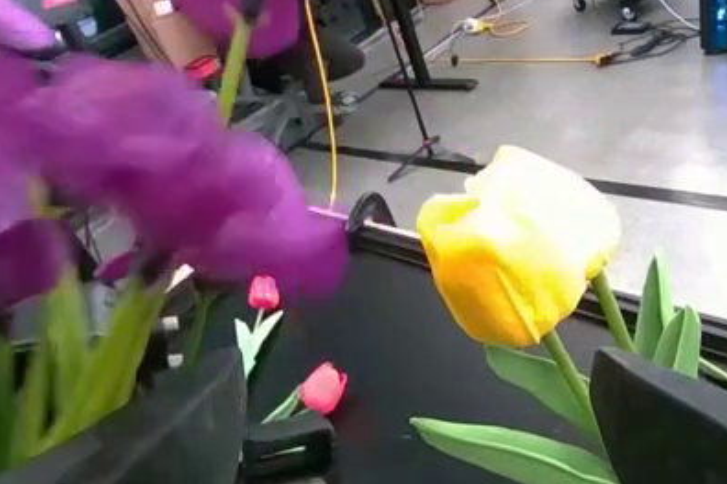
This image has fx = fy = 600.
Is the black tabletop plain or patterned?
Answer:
plain
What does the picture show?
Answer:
Artificial-looking purple, yellow and pink-red flowers are at a black table, with dark gripper fingers in front and cables and stands on the grey floor behind.
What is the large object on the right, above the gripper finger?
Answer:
a yellow tulip
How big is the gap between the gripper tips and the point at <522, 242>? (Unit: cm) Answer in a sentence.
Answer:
I'd put it at 4.2 cm.
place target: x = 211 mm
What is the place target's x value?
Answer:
211 mm
